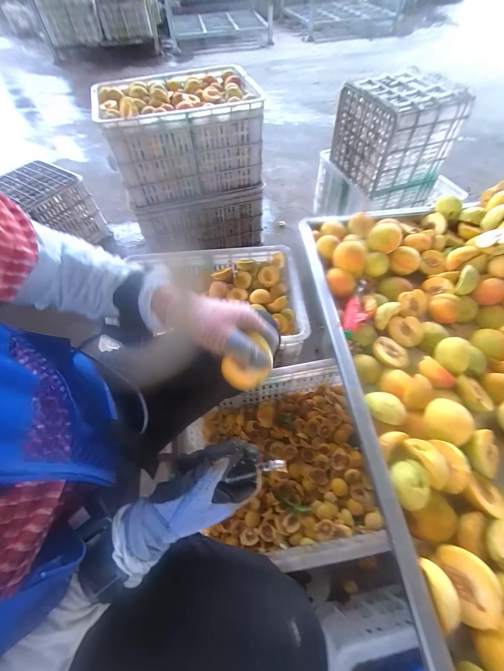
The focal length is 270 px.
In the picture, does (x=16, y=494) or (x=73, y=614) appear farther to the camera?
(x=73, y=614)

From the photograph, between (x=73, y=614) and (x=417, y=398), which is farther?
(x=417, y=398)

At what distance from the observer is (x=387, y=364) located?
46.6 cm

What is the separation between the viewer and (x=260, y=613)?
0.281 m

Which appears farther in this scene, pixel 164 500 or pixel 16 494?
pixel 164 500

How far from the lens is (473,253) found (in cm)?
54.0

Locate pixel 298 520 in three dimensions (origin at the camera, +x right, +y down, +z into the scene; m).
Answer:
(0.098, 0.391, 0.574)

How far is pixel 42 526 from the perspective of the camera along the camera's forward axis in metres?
0.210

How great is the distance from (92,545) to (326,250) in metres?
0.609

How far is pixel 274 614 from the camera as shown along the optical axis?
0.905 feet

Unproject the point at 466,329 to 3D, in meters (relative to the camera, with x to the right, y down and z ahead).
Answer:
(0.426, -0.012, 0.538)

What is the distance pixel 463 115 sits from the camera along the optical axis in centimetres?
90.8

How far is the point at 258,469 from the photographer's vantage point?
30.3 cm

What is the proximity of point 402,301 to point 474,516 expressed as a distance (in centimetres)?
34.7

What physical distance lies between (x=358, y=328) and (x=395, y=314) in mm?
82

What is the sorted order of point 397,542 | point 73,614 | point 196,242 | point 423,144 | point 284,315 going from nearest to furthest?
1. point 73,614
2. point 397,542
3. point 284,315
4. point 423,144
5. point 196,242

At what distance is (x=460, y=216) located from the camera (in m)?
0.630

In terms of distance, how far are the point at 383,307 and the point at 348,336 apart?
0.310ft

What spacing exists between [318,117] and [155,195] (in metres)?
1.892

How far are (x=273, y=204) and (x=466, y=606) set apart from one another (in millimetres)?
1608

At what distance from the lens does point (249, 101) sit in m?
0.865

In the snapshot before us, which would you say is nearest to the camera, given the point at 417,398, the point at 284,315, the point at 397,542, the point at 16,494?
the point at 16,494

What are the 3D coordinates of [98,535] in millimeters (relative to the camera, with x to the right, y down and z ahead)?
(-153, 199, 270)
